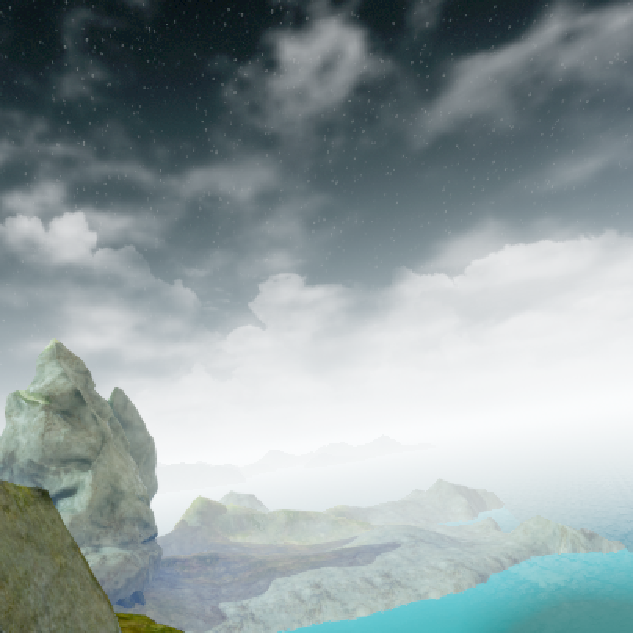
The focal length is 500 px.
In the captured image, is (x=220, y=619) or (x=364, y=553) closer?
(x=220, y=619)

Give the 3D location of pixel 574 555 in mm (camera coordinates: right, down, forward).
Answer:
(29116, 27607, 56413)

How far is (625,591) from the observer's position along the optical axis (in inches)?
2053

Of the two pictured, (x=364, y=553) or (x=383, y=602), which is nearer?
(x=383, y=602)

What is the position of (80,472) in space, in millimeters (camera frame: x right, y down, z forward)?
(-25380, 16969, 50271)

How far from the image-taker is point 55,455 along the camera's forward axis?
5076cm

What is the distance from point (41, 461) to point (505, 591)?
5086 centimetres

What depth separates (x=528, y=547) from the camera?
58.2 m

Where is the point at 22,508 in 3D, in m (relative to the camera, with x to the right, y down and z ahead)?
(-5.07, 3.34, 7.92)

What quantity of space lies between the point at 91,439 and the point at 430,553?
40.2 meters

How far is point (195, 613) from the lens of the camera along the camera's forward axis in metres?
42.4

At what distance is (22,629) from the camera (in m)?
6.17

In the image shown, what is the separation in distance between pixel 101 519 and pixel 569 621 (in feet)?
165

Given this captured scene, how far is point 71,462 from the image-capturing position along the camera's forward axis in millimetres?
50962

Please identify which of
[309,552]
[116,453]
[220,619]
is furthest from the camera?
[309,552]

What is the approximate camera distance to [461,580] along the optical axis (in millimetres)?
48893

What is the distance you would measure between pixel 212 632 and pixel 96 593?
132 feet

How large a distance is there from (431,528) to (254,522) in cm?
2721

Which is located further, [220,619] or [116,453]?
[116,453]

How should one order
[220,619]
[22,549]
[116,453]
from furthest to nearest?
1. [116,453]
2. [220,619]
3. [22,549]

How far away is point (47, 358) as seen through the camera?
5834cm

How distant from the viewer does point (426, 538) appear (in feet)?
196

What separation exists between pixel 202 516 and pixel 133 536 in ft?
89.2
